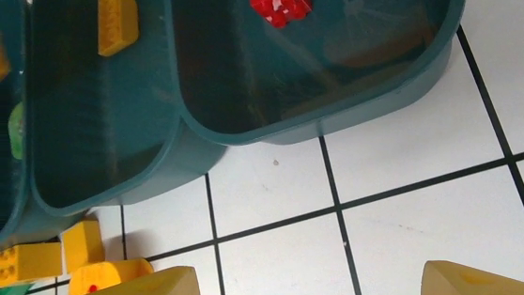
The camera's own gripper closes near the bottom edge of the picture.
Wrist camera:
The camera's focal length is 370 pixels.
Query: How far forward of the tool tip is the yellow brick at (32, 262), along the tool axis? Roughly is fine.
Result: 182 millimeters.
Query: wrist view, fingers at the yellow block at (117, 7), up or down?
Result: Up, in the image.
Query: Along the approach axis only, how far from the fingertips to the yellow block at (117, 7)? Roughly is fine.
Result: 298 millimeters along the approach axis.
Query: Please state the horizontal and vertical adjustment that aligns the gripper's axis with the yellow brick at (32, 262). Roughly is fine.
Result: Move 245 millimeters to the left and 170 millimeters down.
